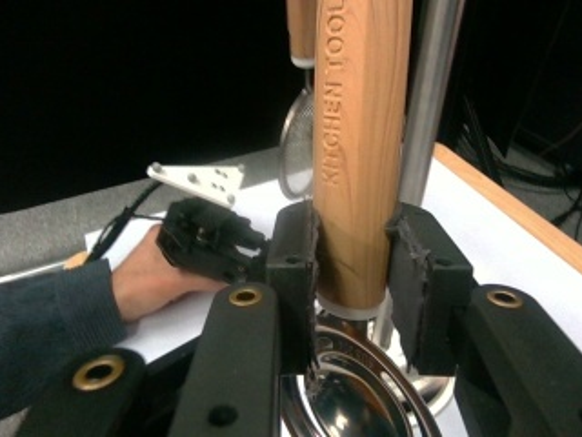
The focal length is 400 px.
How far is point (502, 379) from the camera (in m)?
0.057
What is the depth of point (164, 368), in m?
0.065
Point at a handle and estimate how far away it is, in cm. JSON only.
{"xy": [355, 155], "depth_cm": 9.1}
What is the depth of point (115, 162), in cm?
125.7
